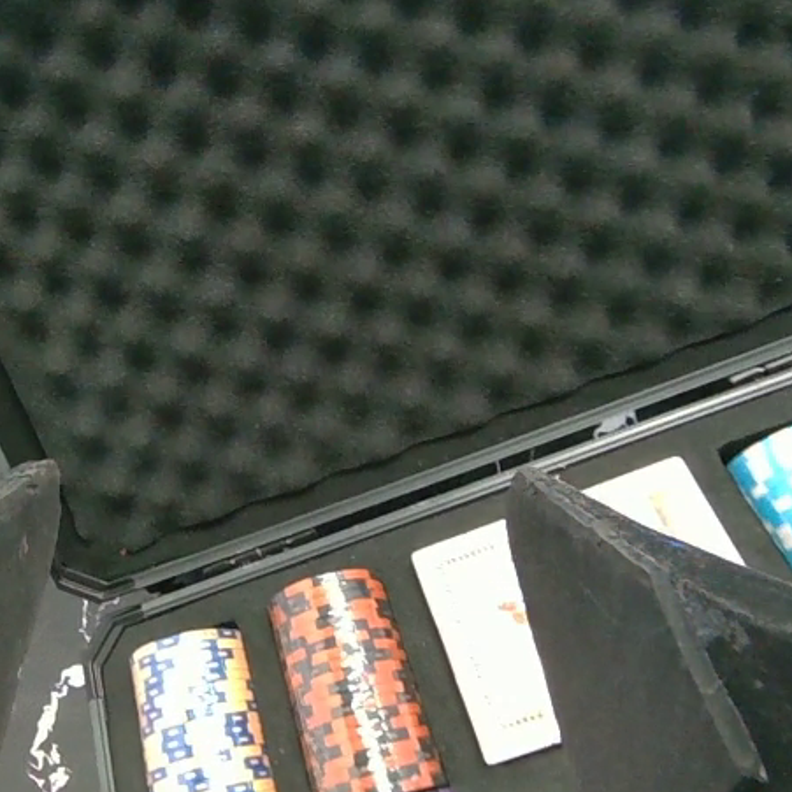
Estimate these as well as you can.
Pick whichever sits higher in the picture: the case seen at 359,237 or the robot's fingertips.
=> the case seen at 359,237
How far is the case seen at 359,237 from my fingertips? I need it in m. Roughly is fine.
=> about 0.14 m
